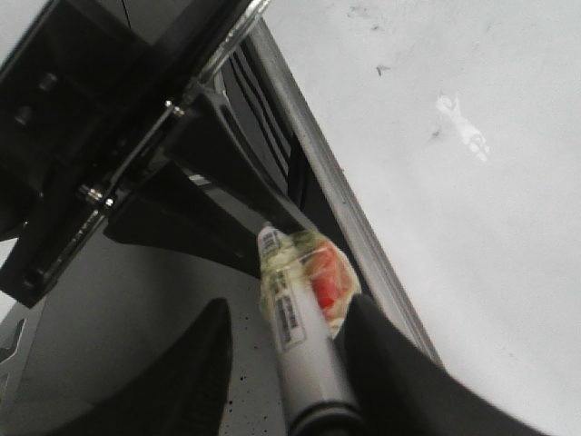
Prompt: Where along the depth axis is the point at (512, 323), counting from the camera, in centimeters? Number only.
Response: 22.5

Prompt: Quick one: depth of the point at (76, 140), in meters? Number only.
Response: 0.139

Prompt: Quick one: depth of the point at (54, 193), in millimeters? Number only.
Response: 153

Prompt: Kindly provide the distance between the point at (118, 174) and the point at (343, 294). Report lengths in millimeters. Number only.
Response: 88

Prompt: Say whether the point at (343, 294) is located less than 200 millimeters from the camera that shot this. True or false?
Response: true

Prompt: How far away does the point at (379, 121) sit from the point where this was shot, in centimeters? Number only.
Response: 30.1

